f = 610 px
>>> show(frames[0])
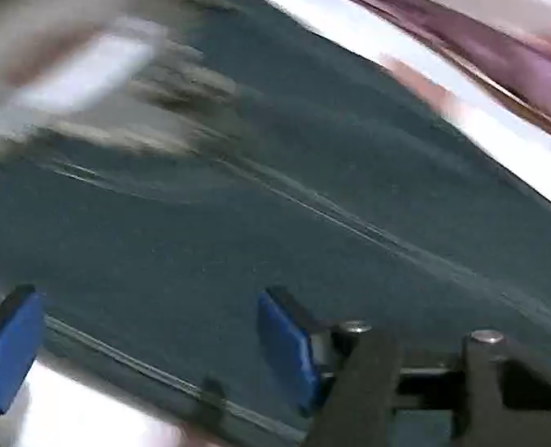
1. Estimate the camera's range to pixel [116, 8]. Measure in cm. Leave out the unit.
31.7
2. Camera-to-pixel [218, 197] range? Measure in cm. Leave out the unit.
25.9
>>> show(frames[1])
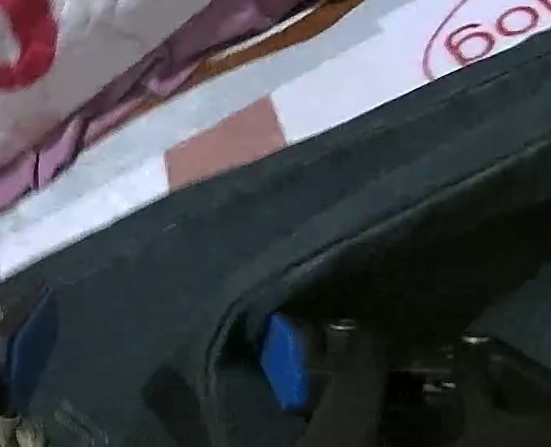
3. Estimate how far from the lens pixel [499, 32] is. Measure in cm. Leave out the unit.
27.7
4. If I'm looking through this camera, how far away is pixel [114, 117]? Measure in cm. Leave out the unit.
36.8
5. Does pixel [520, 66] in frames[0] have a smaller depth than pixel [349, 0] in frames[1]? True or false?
False.
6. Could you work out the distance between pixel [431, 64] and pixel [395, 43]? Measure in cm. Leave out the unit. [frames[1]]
2.7
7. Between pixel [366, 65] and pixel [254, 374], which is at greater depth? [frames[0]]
pixel [366, 65]
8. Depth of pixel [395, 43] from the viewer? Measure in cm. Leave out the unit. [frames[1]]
30.4
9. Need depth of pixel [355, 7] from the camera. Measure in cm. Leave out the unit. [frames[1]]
32.8
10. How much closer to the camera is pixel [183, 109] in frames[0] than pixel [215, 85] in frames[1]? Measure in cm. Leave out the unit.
6.4
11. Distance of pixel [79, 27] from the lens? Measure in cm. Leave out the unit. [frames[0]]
29.3
